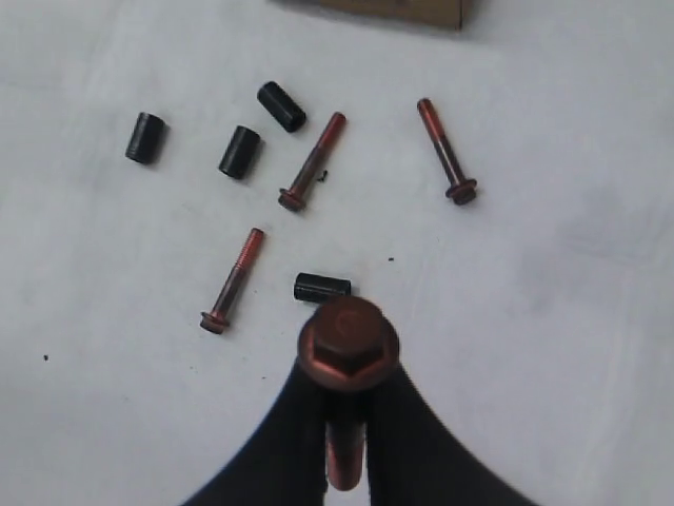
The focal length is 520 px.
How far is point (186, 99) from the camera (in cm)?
39.6
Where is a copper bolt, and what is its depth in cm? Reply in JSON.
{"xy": [214, 322], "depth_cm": 34.7}
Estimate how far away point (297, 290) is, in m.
0.339
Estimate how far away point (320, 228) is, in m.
0.358
